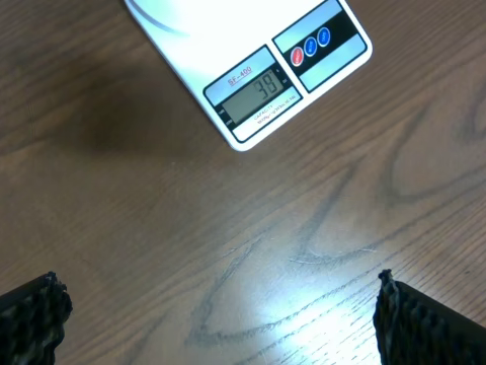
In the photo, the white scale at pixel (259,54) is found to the right of the gripper.
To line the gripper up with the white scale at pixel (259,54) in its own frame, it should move 29 millimetres to the right and 48 millimetres up.
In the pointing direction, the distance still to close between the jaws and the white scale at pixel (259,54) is 221 millimetres.
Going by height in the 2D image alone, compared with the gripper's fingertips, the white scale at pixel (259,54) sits higher.
